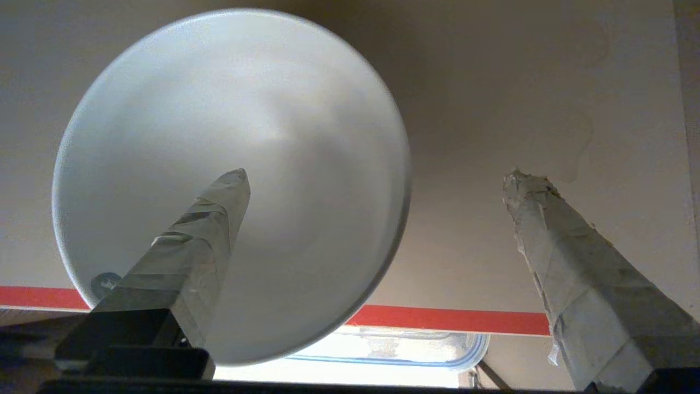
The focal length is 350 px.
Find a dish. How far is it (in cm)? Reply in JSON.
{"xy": [284, 136], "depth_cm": 16.3}
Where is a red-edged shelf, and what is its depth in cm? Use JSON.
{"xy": [464, 320], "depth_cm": 16.1}
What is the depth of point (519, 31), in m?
0.18
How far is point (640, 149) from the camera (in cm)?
16.9
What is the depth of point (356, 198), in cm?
14.3
